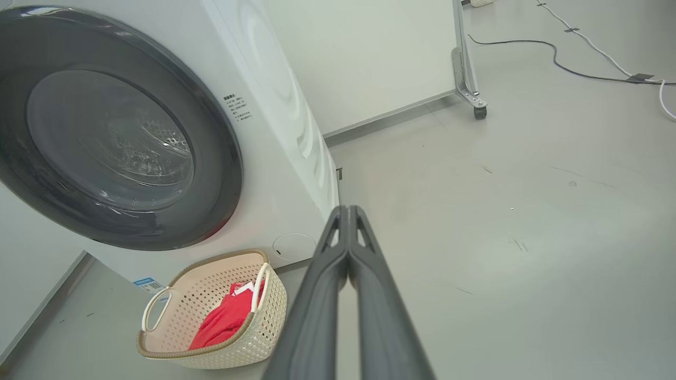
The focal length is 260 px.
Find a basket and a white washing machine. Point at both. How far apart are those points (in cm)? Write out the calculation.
Basket: at (198, 289), depth ≈ 67.5 cm
White washing machine: at (165, 154), depth ≈ 51.7 cm
Gap across the image ≈ 32.0 cm
Depth gap = 67.5 - 51.7 = 15.8 cm
Straight-line distance = √(gap across the image² + depth gap²) = √(32.0² + 15.8²) = 35.7 cm
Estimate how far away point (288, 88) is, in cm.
69.7
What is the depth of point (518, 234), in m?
0.553
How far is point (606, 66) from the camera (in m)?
0.854
